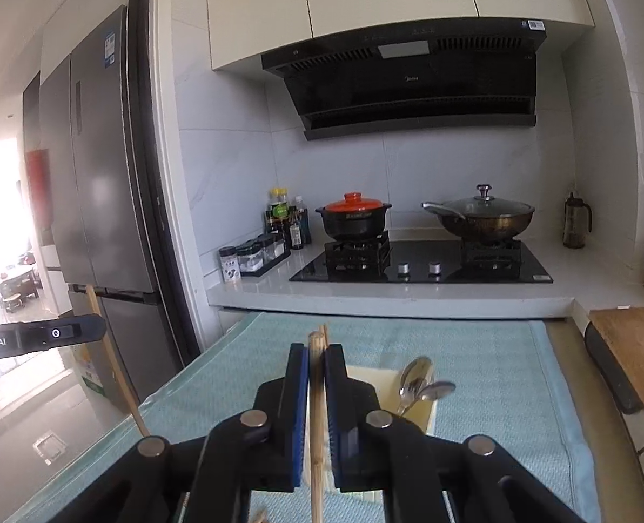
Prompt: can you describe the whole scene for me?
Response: this is a kitchen with pale marbled walls, a gas stove on a light counter and a black range hood above it. a tall grey fridge stands on the left, with some bottles and jars on the counter near it. in front, a dark gripper is holding a wooden stick over a blue-green cloth with some metal utensils on it.

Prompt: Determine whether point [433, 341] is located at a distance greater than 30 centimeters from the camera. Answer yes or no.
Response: yes

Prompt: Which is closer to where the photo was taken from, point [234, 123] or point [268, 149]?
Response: point [234, 123]

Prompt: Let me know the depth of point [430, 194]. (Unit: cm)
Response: 122.3 centimeters

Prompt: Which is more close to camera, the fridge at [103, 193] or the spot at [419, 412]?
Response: the spot at [419, 412]

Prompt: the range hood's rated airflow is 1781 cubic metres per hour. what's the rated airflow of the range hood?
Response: the range hood's rated airflow is 1781 cubic metres per hour.

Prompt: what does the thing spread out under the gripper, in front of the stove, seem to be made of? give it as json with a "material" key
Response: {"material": "fabric"}

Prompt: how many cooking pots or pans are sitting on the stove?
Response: two of them

